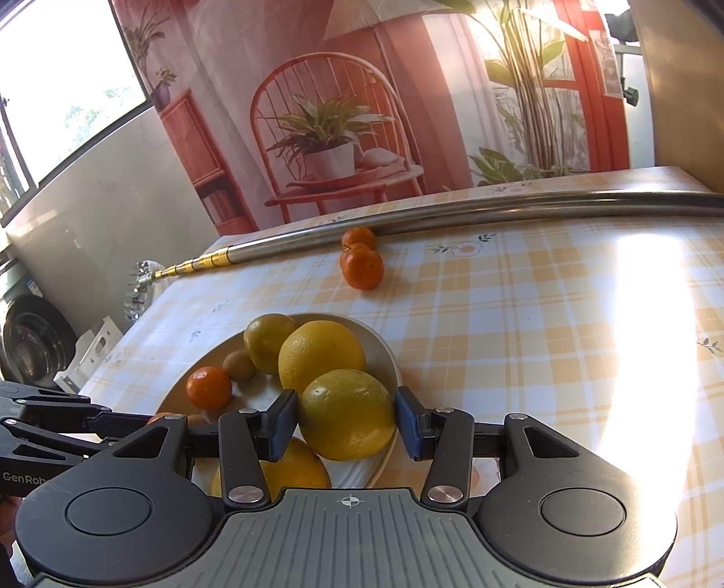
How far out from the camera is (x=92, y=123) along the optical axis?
1.062m

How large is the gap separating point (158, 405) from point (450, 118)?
29.08 inches

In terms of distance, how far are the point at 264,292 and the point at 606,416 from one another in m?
0.362

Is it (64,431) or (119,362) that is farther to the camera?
(119,362)

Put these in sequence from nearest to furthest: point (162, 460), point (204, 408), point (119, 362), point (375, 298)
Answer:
point (162, 460) < point (204, 408) < point (375, 298) < point (119, 362)

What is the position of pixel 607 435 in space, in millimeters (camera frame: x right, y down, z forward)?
(139, 63, 133)

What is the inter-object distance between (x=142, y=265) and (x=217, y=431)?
751mm

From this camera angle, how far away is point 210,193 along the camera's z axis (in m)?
1.004

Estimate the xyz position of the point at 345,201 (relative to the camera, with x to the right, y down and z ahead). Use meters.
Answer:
(-0.003, -0.307, 0.864)

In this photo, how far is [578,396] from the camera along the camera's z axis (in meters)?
0.160

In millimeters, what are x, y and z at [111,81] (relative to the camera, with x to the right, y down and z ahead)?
(-1097, -1103, 1006)

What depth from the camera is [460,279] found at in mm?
288

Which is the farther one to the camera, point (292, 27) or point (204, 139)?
point (204, 139)

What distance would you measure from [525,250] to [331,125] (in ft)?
2.061

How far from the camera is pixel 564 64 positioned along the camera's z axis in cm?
42.0

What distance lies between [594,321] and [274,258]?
1.311ft

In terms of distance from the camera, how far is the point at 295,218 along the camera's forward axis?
38.12 inches

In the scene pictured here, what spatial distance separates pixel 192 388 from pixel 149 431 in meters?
0.183

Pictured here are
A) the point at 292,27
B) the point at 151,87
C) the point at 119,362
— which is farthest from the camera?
the point at 151,87

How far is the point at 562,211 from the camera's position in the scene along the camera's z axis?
291 mm

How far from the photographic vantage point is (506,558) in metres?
0.038

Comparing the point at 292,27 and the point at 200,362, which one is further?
the point at 292,27

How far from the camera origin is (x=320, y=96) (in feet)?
2.229
